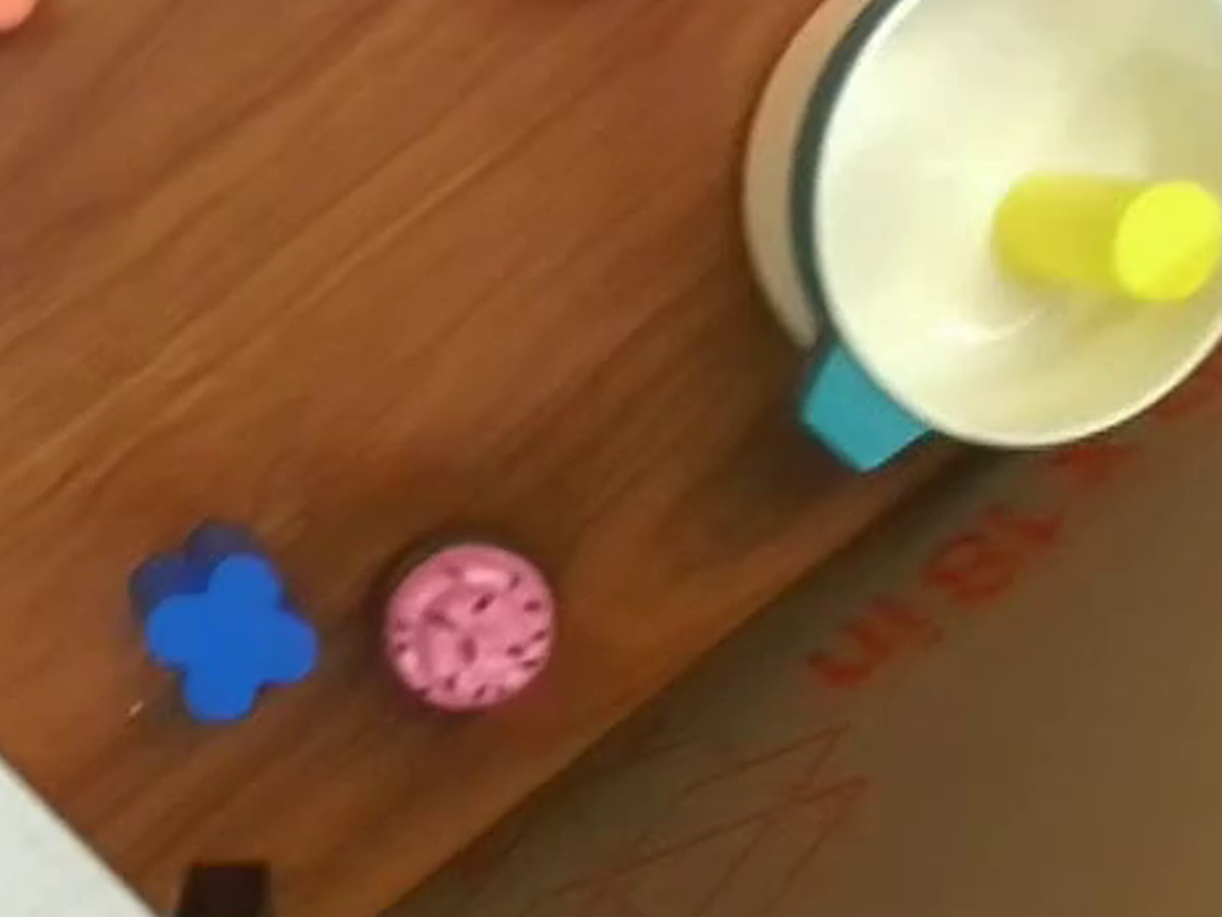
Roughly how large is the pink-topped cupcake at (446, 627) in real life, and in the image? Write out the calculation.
Actual size ≈ 4.3 cm
Edges: (385, 627), (554, 627)
Size in the image = 554 - 385 = 169 px
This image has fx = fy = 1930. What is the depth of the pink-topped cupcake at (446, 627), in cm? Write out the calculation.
Distance = focal length · actual size / size in the image = 1930 · 4.3 / 169 = 49.1 cm
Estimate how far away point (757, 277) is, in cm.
51.7
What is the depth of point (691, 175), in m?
0.50
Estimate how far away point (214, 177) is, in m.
0.48
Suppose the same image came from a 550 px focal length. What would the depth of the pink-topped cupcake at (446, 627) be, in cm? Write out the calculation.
Distance = focal length · actual size / size in the image = 550 · 4.3 / 169 = 14.0 cm
